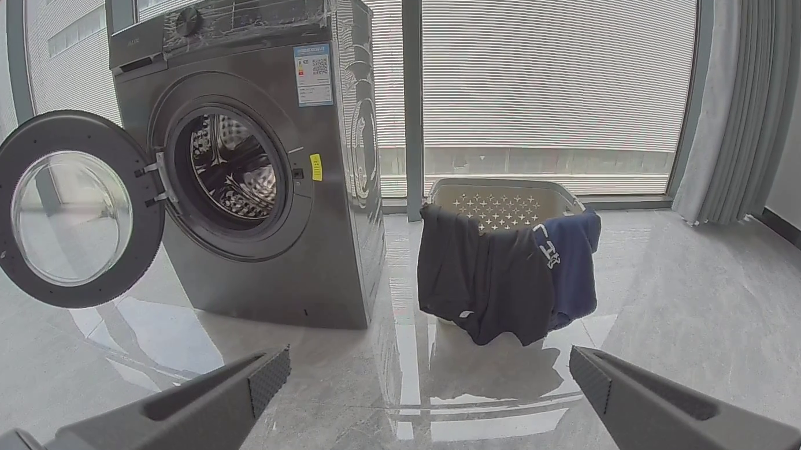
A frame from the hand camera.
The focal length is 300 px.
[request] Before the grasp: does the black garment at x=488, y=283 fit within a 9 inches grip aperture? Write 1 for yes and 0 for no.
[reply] 0
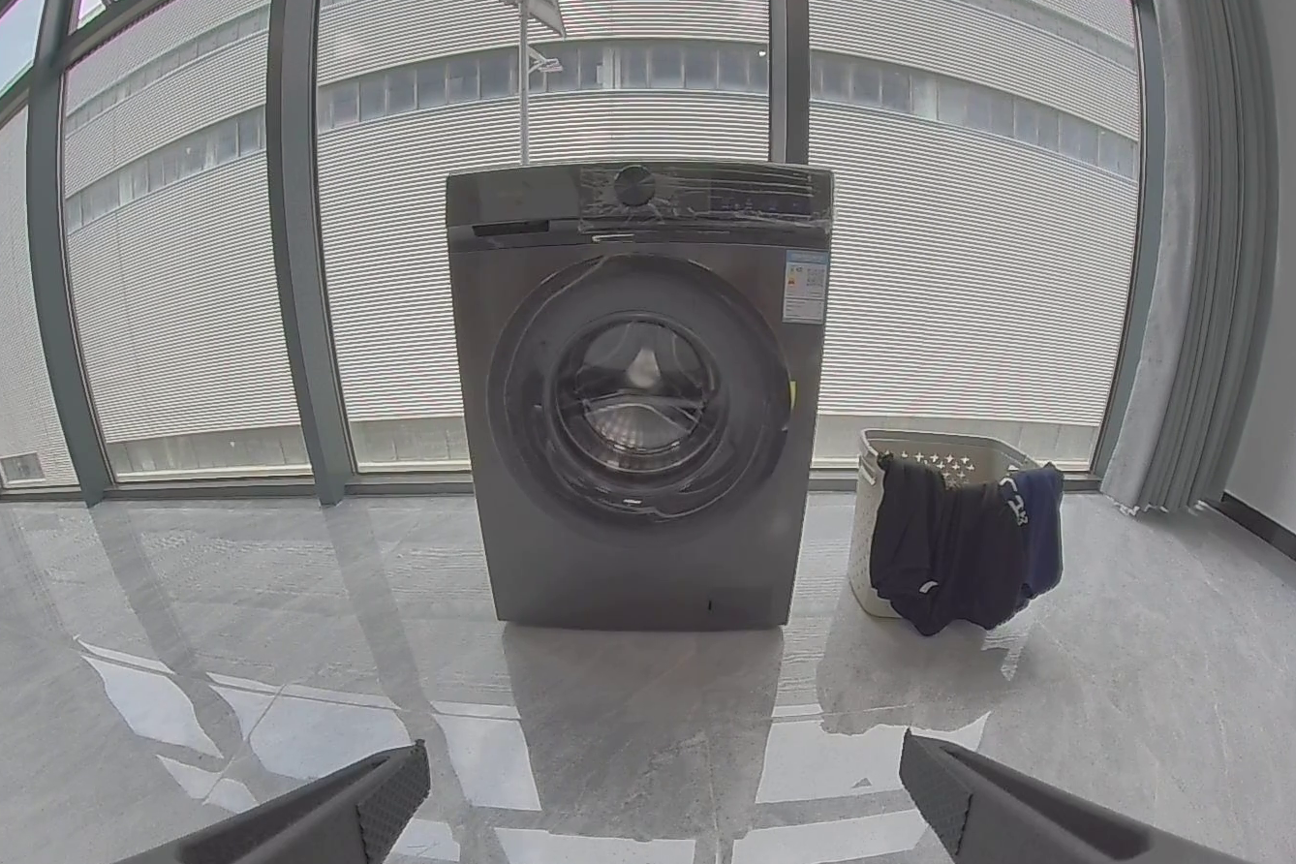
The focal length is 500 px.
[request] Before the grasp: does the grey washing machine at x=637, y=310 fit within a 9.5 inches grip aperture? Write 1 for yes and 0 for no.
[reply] 0
